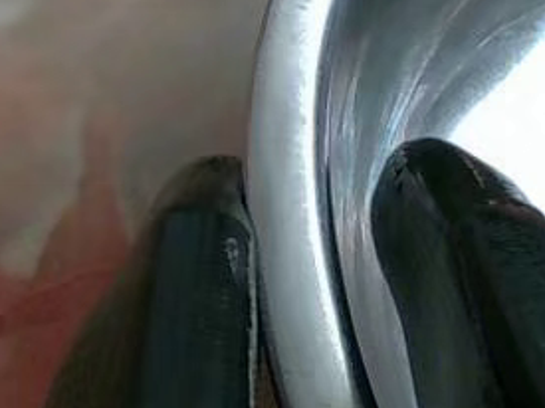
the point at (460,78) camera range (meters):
0.144
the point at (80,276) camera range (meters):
0.121
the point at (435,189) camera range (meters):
0.081
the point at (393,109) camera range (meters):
0.134
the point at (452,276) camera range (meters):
0.072
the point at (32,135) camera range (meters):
0.131
